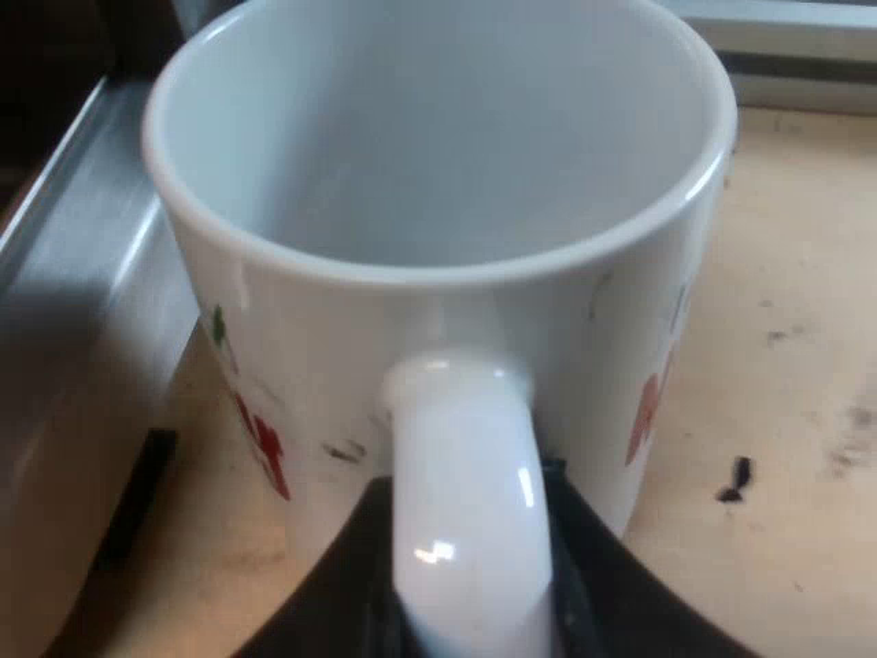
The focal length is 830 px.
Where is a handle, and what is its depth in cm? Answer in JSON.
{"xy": [470, 514], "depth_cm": 8.6}
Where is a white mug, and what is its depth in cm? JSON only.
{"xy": [440, 206], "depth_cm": 17.8}
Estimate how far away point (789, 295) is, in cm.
22.9
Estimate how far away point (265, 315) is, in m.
0.11
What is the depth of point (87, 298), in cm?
16.1
